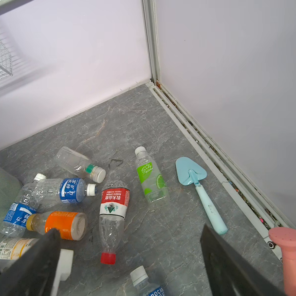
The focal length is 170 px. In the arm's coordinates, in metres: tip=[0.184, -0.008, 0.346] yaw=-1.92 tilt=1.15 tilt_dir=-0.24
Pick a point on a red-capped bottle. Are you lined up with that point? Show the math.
Red-capped bottle: pixel (112, 212)
Spot straight below the gripper: (167, 269)
Error right in the picture ≈ -0.106 m
Error up in the picture ≈ 0.099 m
Picture right, in the arm's axes = (cos(yaw), sin(yaw)) = (cos(-1.92), sin(-1.92)) = (-0.342, -0.940)
Picture up, in the arm's axes = (-sin(yaw), cos(yaw)) = (0.940, -0.342)
Move = error right * picture right + error up * picture up = -0.106 * (-0.342, -0.940) + 0.099 * (0.940, -0.342) = (0.129, 0.066) m
New position = tip + move = (0.184, -0.008) + (0.129, 0.066) = (0.313, 0.058) m
Length of the move = sqrt(0.129^2 + 0.066^2) = 0.145 m
Lined up (within 0.02 m)? 0.145 >= 0.02, so no
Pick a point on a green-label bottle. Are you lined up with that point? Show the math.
Green-label bottle: pixel (149, 179)
Spot straight below the gripper: (167, 269)
Error right in the picture ≈ -0.015 m
Error up in the picture ≈ 0.166 m
Picture right, in the arm's axes = (cos(yaw), sin(yaw)) = (cos(-1.92), sin(-1.92)) = (-0.342, -0.940)
Picture up, in the arm's axes = (-sin(yaw), cos(yaw)) = (0.940, -0.342)
Move = error right * picture right + error up * picture up = -0.015 * (-0.342, -0.940) + 0.166 * (0.940, -0.342) = (0.161, -0.043) m
New position = tip + move = (0.184, -0.008) + (0.161, -0.043) = (0.345, -0.051) m
Length of the move = sqrt(0.161^2 + (-0.043)^2) = 0.167 m
Lined up (within 0.02 m)? 0.167 >= 0.02, so no
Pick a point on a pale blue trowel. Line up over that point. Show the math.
Pale blue trowel: pixel (198, 191)
Spot straight below the gripper: (167, 269)
Error right in the picture ≈ 0.096 m
Error up in the picture ≈ 0.138 m
Picture right, in the arm's axes = (cos(yaw), sin(yaw)) = (cos(-1.92), sin(-1.92)) = (-0.342, -0.940)
Picture up, in the arm's axes = (-sin(yaw), cos(yaw)) = (0.940, -0.342)
Move = error right * picture right + error up * picture up = 0.096 * (-0.342, -0.940) + 0.138 * (0.940, -0.342) = (0.097, -0.137) m
New position = tip + move = (0.184, -0.008) + (0.097, -0.137) = (0.281, -0.145) m
Length of the move = sqrt(0.097^2 + (-0.137)^2) = 0.168 m
Lined up before moving (within 0.02 m)? 0.168 >= 0.02, so no
